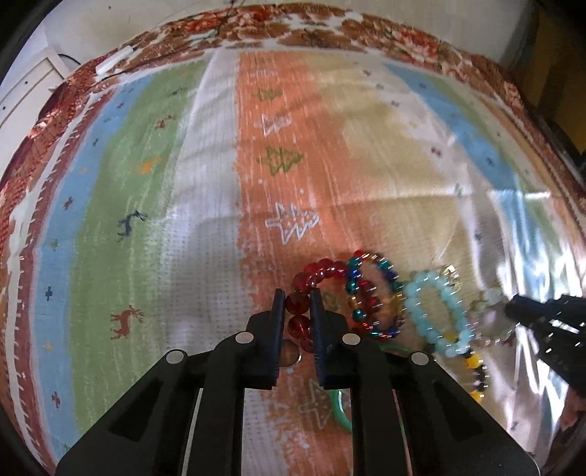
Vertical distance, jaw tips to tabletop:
0.8 inches
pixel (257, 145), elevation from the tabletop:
0.0 inches
